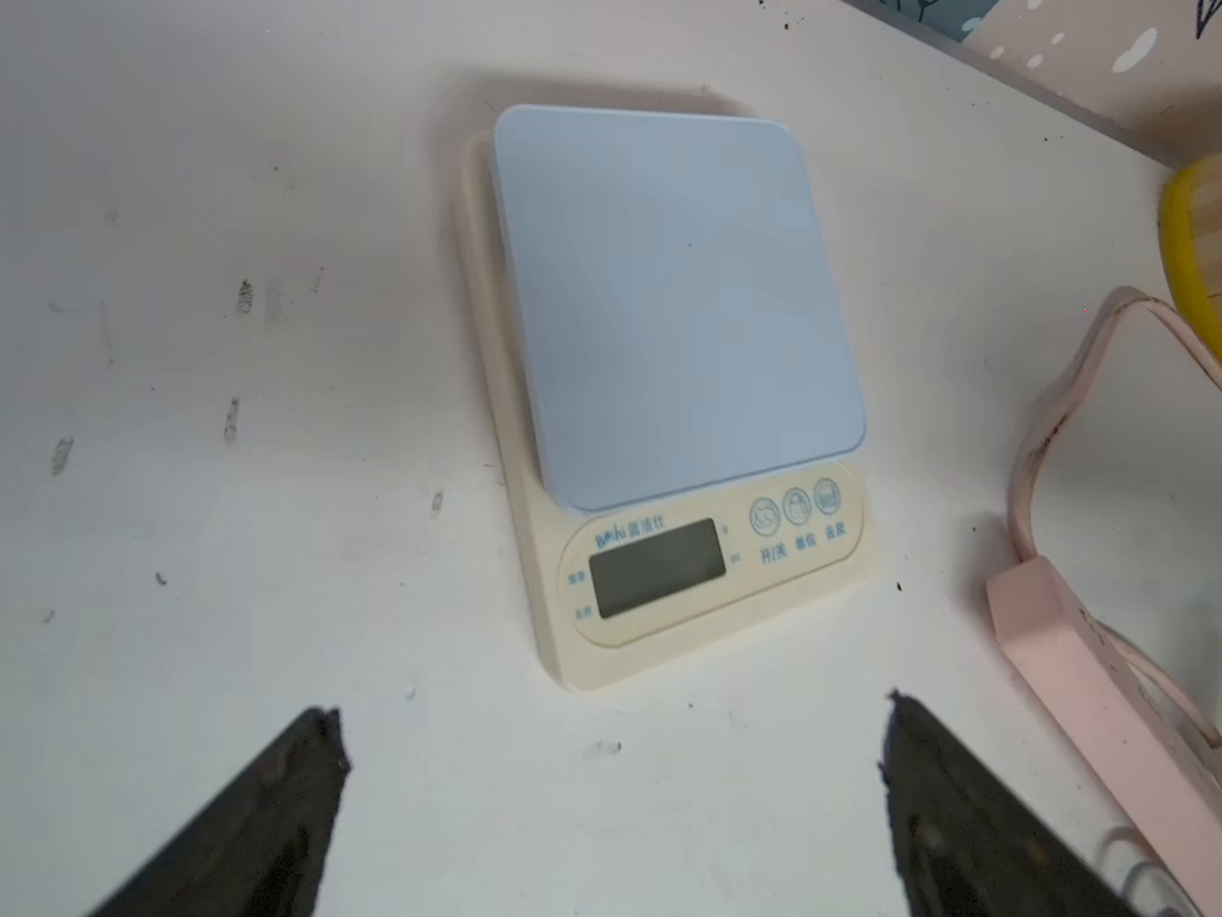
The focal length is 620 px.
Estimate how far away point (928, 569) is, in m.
0.267
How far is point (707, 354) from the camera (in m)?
0.208
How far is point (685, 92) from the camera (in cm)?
27.2
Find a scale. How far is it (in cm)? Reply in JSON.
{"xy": [674, 386], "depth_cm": 20.0}
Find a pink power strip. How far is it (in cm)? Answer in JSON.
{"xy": [1057, 649], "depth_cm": 23.6}
